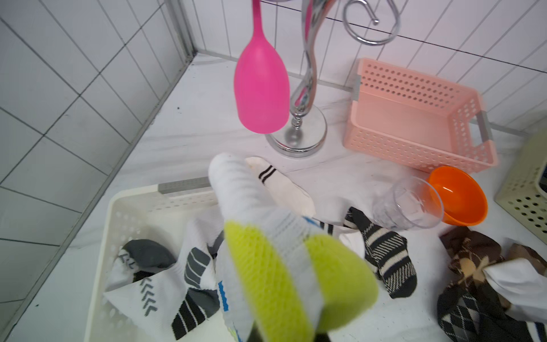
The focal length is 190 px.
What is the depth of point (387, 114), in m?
0.493
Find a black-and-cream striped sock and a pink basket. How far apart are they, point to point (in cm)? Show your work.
Black-and-cream striped sock: pixel (386, 255), depth ~ 33.0 cm
Pink basket: pixel (413, 112), depth ~ 50.7 cm
Offset across the image ~ 32.8 cm
Depth offset = 50.7 - 33.0 = 17.7 cm
Straight-line distance = sqrt(offset across the image**2 + depth offset**2) = sqrt(32.8**2 + 17.7**2) = 37.3 cm
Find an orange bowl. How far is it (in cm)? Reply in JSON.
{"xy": [458, 189], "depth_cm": 38.9}
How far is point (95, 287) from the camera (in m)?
0.231
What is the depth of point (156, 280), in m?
0.258
